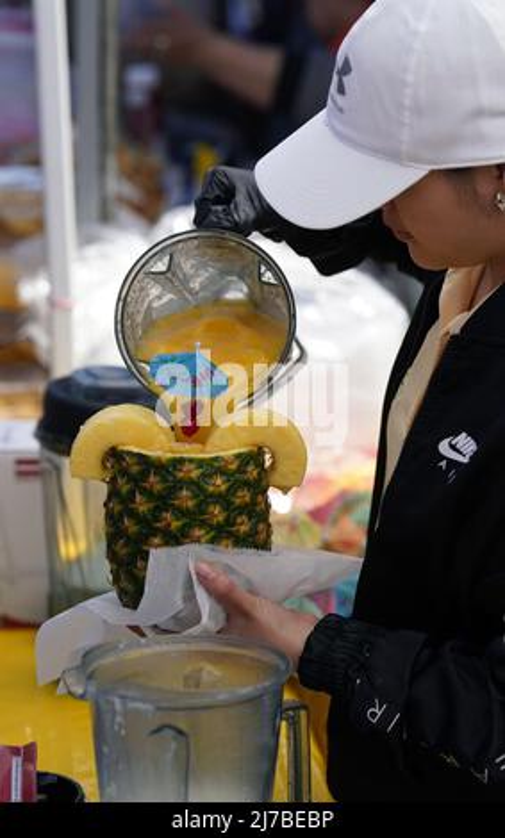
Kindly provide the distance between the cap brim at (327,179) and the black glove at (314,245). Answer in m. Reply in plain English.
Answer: distance from the cap brim at (327,179) to the black glove at (314,245) is roughly 0.40m
